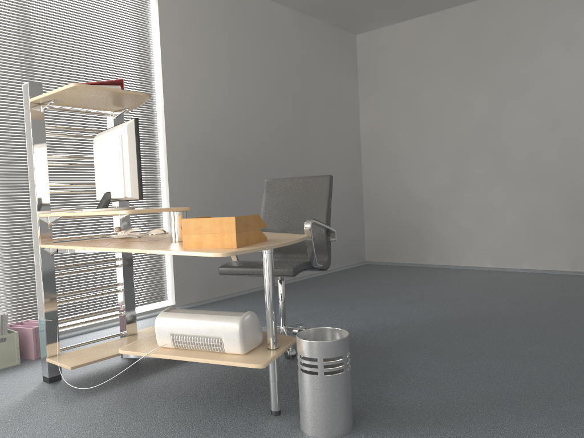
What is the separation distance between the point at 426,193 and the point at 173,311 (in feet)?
14.7

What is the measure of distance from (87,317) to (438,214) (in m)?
4.03

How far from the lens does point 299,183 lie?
332cm

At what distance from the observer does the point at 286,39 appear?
18.0 ft

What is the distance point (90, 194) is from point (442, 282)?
3.37m

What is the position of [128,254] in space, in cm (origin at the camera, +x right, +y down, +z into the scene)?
(-98, 21, 301)

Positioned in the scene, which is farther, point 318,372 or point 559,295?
point 559,295

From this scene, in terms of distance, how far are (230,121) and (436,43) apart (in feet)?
9.00

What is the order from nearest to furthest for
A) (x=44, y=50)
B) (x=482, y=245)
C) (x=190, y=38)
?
1. (x=44, y=50)
2. (x=190, y=38)
3. (x=482, y=245)

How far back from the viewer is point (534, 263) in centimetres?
537

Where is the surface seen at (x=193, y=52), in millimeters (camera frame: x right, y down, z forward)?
(-880, -1479, 4498)

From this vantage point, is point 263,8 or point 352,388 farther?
point 263,8

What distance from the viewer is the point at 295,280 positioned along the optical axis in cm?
552

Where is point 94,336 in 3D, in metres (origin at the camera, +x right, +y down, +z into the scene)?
(-1.40, 0.83, 3.58)

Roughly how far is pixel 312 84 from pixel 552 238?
3093 mm

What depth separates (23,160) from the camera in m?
3.44

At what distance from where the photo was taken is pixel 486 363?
2.64 meters

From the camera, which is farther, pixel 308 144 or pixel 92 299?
pixel 308 144

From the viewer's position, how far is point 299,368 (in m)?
1.96

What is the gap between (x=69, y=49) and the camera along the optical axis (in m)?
3.70

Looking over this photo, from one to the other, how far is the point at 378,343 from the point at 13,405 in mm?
1972

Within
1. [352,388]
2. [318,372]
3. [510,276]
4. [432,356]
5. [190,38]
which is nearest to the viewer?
[318,372]

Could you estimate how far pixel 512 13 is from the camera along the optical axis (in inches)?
211
